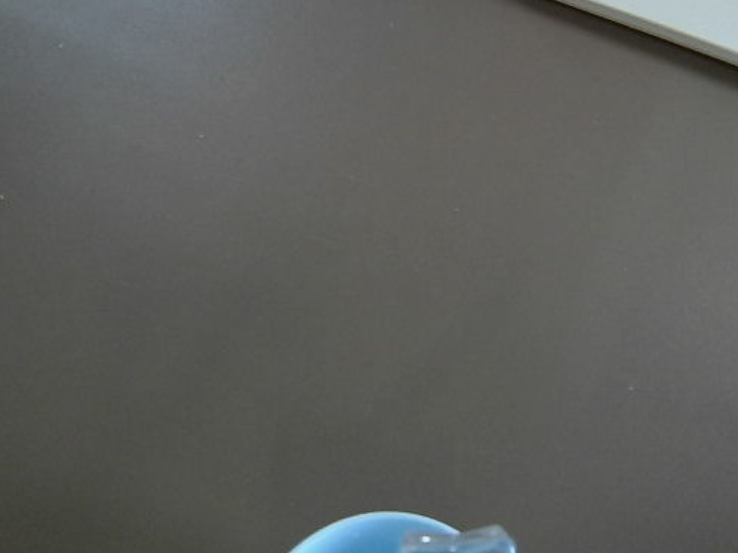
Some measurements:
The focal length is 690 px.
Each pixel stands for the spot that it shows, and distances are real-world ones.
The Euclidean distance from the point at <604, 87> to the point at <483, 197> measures one hundred fourteen millimetres.
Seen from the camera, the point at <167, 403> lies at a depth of two hundred ninety-six millimetres.
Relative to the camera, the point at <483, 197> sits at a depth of three hundred fifty-five millimetres.
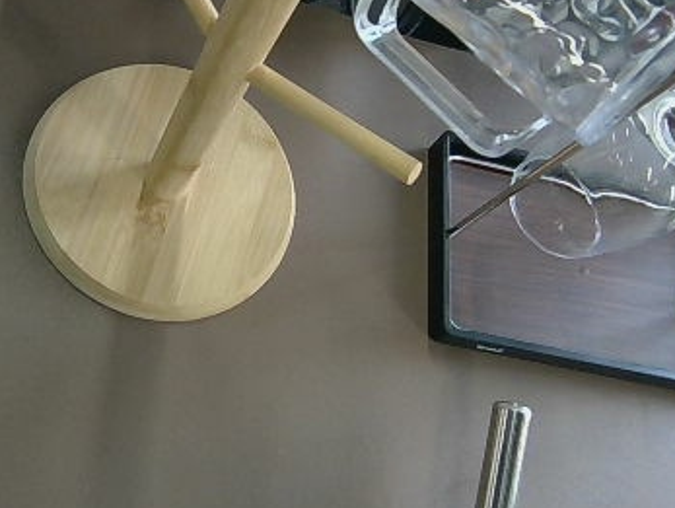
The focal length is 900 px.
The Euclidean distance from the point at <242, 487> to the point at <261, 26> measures two hundred thirty millimetres.
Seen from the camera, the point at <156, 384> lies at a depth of four hundred forty-six millimetres.
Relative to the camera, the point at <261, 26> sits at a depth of three hundred thirty-four millimetres.
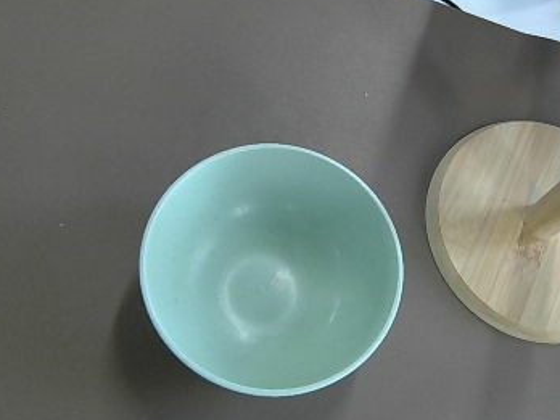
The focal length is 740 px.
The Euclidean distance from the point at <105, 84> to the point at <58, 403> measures one hundred ninety-one millimetres.
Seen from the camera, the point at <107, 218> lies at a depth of four hundred forty-three millimetres.
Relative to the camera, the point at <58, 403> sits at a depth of four hundred four millimetres.
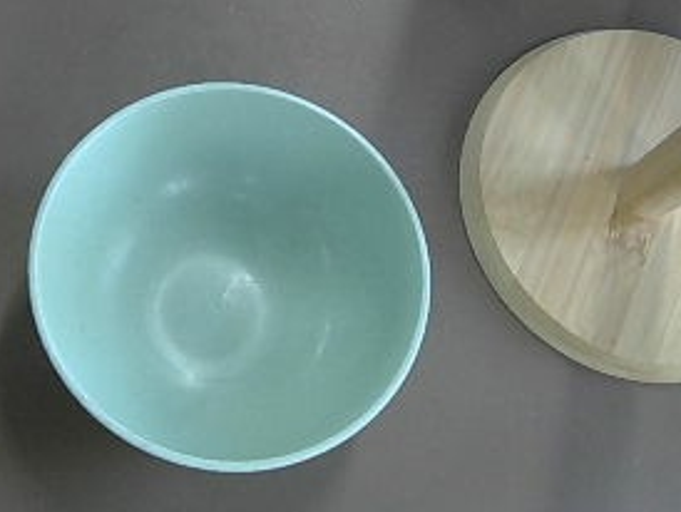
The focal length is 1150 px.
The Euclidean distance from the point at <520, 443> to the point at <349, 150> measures one hundred thirty-two millimetres.
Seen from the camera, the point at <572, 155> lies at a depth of four hundred seventy-two millimetres.
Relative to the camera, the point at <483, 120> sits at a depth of four hundred seventy-one millimetres.
